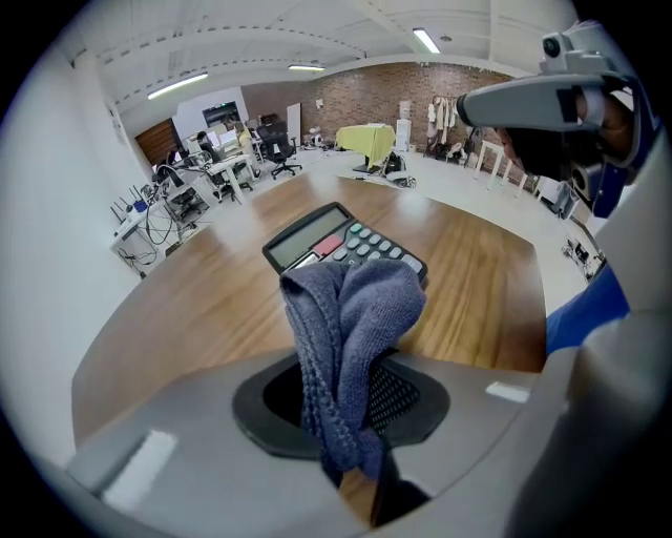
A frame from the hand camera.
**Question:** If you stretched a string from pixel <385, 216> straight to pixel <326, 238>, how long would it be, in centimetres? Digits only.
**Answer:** 13.2

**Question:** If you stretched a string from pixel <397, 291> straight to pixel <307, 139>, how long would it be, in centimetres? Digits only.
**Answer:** 680.8

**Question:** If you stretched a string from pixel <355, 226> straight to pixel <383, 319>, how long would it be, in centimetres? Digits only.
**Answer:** 12.3

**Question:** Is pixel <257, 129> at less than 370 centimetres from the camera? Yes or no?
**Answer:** Yes

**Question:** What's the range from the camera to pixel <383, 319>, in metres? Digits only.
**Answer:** 0.078

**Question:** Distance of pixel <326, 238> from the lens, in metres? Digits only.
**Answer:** 0.171

